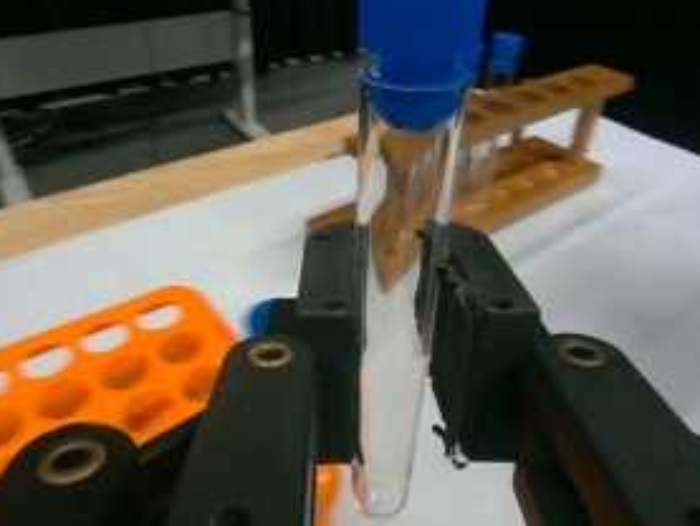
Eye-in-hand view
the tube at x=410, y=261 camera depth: 7.4cm.
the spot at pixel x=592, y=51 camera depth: 105.5cm.
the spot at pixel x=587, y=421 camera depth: 6.0cm.
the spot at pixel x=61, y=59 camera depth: 147.6cm.
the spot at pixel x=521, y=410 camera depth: 7.6cm.
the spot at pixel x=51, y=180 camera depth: 157.4cm.
